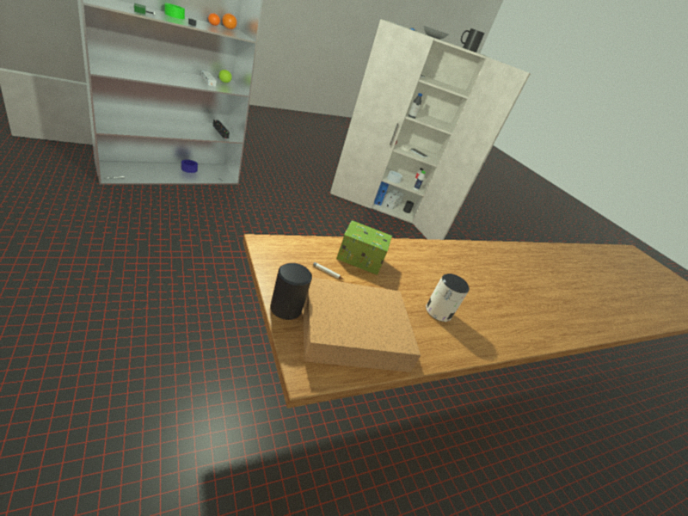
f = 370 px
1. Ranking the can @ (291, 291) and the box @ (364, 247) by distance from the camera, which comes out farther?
box
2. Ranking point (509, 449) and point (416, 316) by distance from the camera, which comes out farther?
point (509, 449)
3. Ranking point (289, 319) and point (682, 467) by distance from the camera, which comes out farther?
point (682, 467)
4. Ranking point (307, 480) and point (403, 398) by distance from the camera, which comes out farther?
point (403, 398)
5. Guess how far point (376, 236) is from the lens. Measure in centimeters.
105.4
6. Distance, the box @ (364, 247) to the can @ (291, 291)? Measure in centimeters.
31.6
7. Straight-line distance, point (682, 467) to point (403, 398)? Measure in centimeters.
133.5
